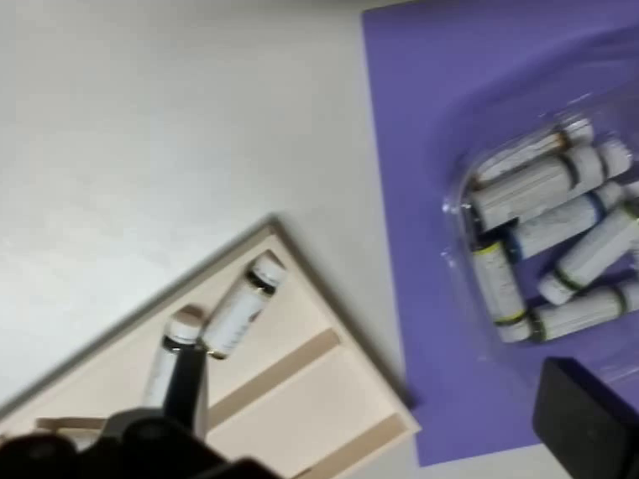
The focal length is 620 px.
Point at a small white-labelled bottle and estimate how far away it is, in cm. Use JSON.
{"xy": [565, 174], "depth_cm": 37.1}
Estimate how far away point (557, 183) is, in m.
0.372
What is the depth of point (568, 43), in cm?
38.5
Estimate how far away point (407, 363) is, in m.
0.458
